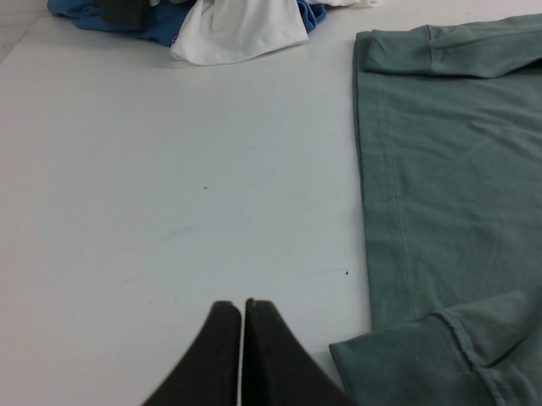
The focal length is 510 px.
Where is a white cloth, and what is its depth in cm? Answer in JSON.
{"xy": [235, 30], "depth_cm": 55.0}
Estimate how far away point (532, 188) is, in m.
0.33
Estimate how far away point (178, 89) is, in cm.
50.6
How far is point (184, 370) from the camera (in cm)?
8.4
